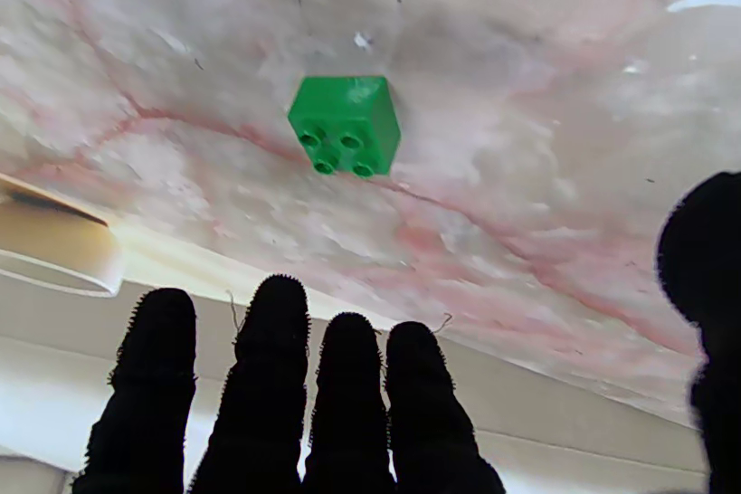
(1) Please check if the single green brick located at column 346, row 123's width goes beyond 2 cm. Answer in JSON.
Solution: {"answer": true}
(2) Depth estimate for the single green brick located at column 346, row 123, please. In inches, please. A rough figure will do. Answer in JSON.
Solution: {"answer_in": 7}
